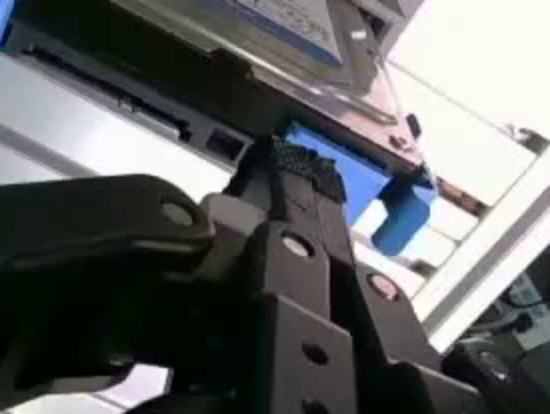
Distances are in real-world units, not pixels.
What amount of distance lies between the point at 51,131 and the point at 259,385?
0.291 metres

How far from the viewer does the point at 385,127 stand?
195 mm

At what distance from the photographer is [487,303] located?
0.400m

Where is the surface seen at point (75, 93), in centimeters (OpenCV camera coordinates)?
(-8.7, -4.9, 34.4)

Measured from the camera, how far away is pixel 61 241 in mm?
93

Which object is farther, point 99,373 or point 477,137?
point 477,137

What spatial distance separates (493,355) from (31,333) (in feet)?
0.229

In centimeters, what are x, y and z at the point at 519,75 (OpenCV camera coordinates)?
(10.3, -5.6, 34.5)

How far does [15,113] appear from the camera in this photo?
1.140 feet

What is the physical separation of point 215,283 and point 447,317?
0.318m

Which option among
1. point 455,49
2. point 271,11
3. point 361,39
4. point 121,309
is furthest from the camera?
point 455,49

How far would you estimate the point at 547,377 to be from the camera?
4.942 ft

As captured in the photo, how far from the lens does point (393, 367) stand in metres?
0.104

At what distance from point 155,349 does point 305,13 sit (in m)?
0.157

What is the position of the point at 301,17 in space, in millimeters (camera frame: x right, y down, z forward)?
(7, -56, 237)

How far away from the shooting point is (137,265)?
10.1cm

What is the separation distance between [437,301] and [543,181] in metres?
0.079

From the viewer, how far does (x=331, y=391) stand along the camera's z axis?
0.088 m

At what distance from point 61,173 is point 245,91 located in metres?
0.208

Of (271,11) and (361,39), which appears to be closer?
(271,11)

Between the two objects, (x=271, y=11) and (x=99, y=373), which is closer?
(x=99, y=373)

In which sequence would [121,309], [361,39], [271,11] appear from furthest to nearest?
[361,39] > [271,11] > [121,309]

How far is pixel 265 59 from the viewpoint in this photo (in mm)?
190
